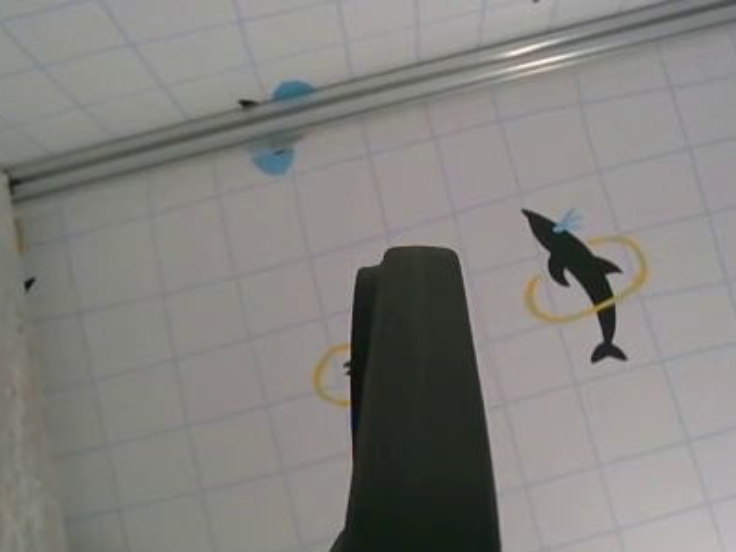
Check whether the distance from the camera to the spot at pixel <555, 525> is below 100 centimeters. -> Yes.
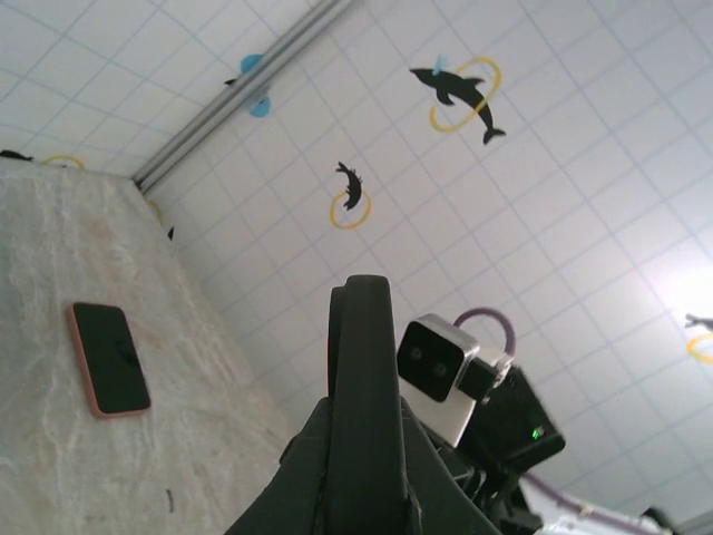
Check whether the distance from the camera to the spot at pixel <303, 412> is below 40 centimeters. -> No.
